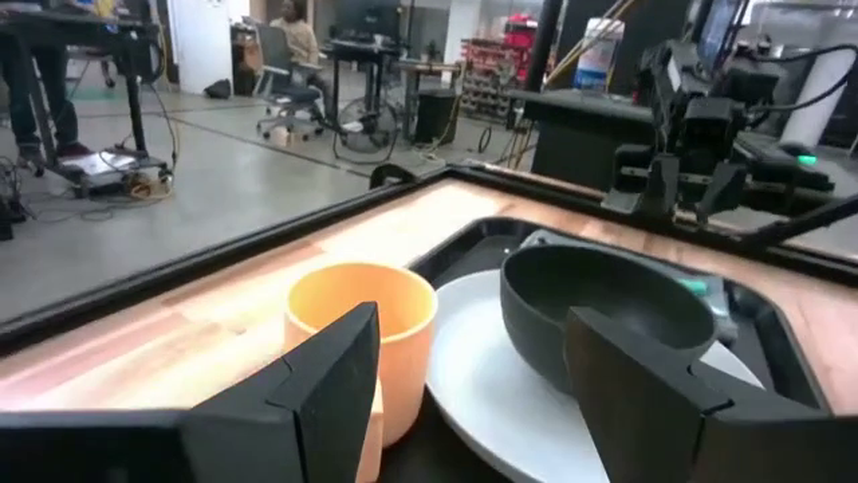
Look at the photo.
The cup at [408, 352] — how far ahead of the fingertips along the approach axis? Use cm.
Something like 9.5 centimetres.
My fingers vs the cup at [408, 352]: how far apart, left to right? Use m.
Roughly 0.023 metres to the left.
